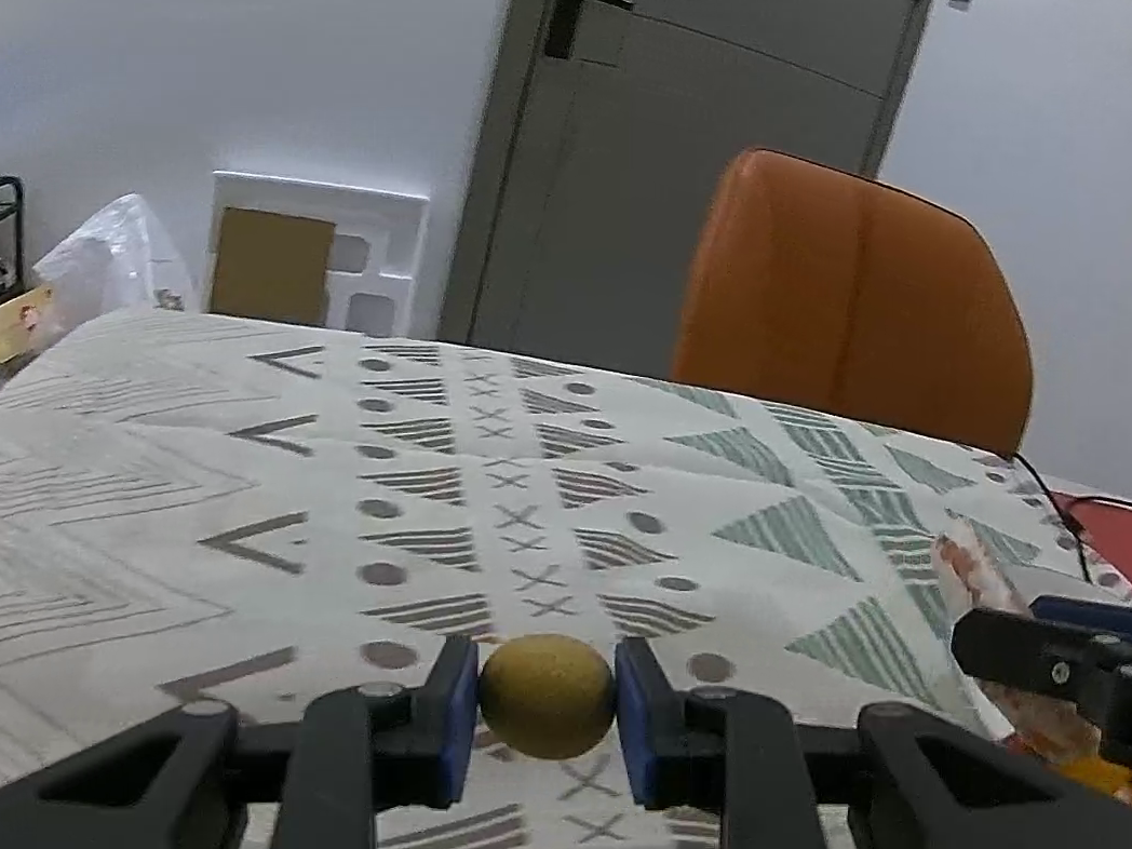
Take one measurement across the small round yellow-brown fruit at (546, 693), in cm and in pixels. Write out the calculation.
Physical size ≈ 2.1 cm
Opposite edges: (546, 634), (546, 759)
Apparent size = 759 - 634 = 125 px
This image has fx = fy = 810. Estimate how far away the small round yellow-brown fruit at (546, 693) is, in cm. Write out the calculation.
Depth = focal length × physical size / apparent size = 810 × 2.1 / 125 = 13.6 cm
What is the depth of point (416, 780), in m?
0.096
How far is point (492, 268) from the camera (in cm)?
171.1
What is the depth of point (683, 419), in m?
0.495
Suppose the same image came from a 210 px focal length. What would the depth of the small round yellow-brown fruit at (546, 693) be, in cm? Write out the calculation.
Depth = focal length × physical size / apparent size = 210 × 2.1 / 125 = 3.5 cm
